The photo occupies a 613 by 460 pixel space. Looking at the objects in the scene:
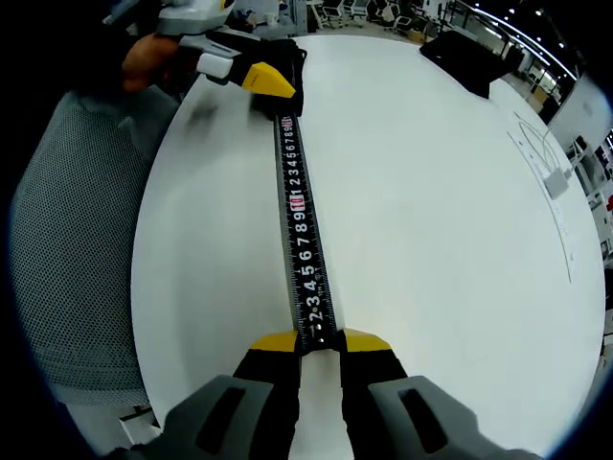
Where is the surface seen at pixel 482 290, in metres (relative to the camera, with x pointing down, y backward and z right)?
(0.048, -0.128, 0.146)

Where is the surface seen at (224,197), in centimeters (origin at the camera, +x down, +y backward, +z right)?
(-3.3, -16.3, -7.9)

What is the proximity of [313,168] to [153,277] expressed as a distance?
177 millimetres

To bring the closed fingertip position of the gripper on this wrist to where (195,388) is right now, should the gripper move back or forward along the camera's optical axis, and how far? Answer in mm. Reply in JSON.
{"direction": "back", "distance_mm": 19}

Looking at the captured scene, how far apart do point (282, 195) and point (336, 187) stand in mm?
45

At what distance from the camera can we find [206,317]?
12.8 centimetres

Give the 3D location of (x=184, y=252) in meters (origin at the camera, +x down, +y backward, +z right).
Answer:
(0.015, -0.147, -0.110)

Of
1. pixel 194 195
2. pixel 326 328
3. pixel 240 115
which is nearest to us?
pixel 326 328

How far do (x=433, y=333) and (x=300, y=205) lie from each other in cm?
13.9

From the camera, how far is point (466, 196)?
160 mm

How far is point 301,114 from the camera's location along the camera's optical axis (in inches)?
7.69

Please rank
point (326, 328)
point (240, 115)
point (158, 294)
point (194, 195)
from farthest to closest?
point (240, 115) > point (194, 195) > point (158, 294) > point (326, 328)

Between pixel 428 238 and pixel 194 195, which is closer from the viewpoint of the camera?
pixel 428 238

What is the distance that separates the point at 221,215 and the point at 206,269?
0.155 ft

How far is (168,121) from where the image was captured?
0.23m

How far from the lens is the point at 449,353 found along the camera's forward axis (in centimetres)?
11.2

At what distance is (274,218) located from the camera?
15.5cm

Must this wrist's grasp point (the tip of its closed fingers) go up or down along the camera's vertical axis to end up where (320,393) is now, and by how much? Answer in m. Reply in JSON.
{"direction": "down", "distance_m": 0.046}

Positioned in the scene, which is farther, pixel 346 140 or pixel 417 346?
pixel 346 140

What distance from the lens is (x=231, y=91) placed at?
0.776ft

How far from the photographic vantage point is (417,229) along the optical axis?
149 mm

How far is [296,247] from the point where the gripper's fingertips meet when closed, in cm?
5.6

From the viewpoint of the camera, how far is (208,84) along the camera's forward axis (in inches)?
10.24

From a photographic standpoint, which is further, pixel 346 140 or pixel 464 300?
pixel 346 140

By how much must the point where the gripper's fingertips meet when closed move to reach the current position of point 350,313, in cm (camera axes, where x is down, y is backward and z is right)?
(-0.9, -0.3, 2.0)

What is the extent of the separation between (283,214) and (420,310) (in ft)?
0.41

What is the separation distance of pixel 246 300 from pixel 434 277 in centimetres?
14.1
